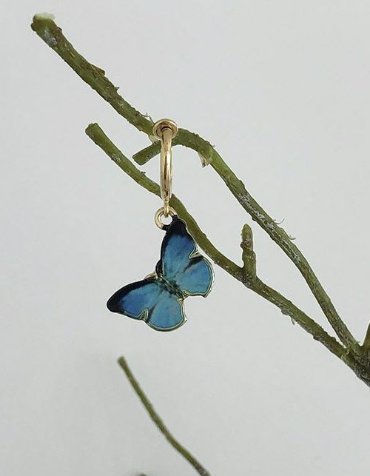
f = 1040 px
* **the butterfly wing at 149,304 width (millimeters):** 7
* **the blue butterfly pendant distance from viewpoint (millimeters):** 156
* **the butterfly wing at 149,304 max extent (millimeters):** 11
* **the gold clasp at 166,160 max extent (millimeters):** 14
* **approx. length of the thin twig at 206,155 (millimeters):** 67
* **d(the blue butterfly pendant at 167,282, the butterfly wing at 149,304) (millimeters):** 4
